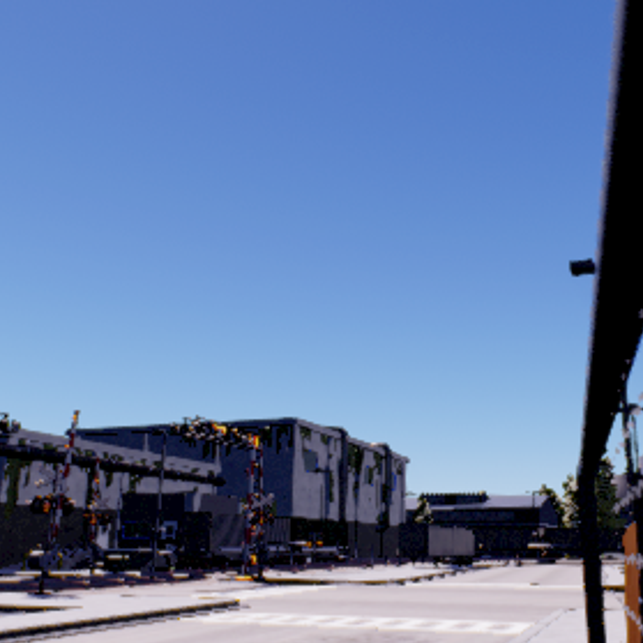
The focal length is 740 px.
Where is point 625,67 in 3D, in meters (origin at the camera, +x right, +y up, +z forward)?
(0.12, 0.10, 0.27)

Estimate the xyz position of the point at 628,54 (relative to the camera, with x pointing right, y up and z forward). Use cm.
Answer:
(11, 10, 26)

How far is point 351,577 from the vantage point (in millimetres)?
45993

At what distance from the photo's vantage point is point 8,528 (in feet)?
199

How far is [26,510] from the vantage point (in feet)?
205

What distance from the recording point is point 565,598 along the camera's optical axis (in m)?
31.3

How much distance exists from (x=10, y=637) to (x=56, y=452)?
48.1 m

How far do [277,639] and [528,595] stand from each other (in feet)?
62.0

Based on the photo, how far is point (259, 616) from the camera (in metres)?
23.9

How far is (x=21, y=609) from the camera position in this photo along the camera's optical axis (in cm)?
2530

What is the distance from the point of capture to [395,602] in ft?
95.9

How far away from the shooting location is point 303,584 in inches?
1680

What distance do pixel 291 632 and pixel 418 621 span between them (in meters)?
4.65

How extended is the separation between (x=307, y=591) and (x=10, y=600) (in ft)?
46.9

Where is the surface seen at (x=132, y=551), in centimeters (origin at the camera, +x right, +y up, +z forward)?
(-1495, -1889, 6237)

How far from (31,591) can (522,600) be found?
2092 centimetres

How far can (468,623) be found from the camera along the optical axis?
2132 cm

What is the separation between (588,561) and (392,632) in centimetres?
1888
